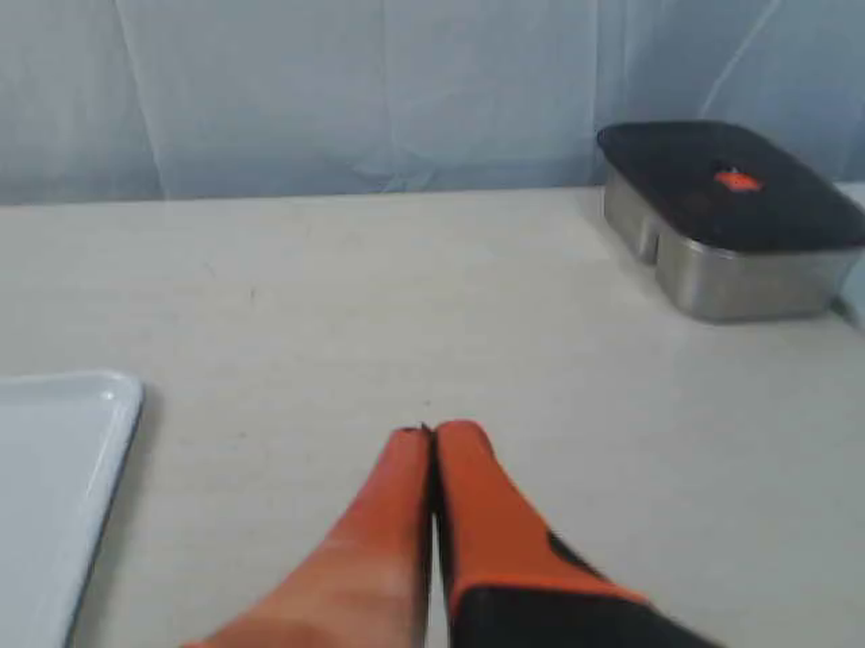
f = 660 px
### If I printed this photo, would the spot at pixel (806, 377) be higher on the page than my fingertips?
Yes.

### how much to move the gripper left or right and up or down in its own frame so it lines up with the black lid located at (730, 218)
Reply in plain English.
The gripper should go 217 mm to the right and 41 mm down.

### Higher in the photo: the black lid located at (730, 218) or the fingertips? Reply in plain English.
The black lid located at (730, 218) is higher in the photo.

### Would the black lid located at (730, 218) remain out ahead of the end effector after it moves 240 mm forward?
Yes

